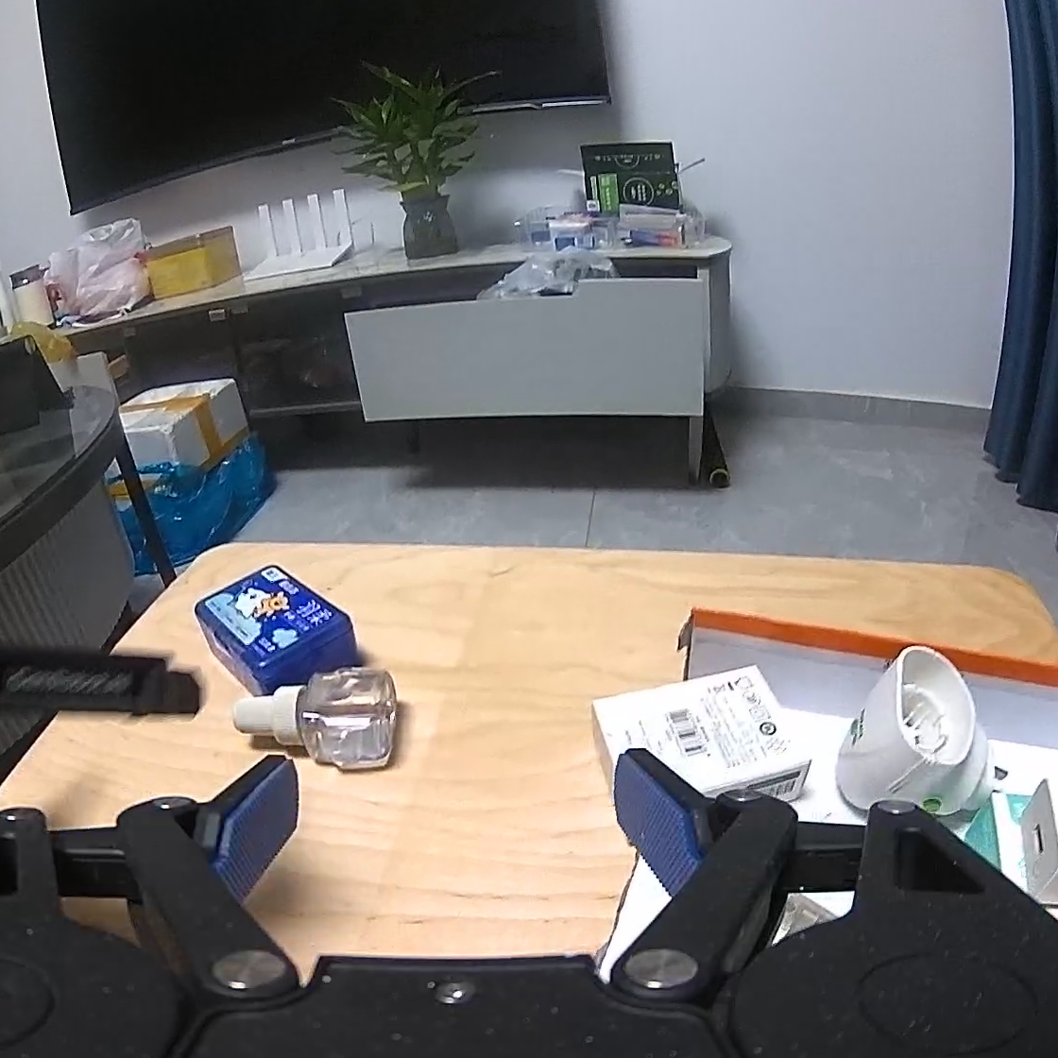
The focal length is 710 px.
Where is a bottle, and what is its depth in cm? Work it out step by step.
Position in the image: (343, 716)
Opposite edges: (314, 674), (314, 759)
Span in the image = 759 - 674 = 85 px
Physical span ≈ 3.9 cm
Depth = focal length * physical span / span in the image = 710 * 3.9 / 85 = 32.6 cm
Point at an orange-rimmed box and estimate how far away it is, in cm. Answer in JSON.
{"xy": [1051, 720], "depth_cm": 23.0}
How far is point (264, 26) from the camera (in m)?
1.114
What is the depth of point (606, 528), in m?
1.183
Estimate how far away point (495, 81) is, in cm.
113.2
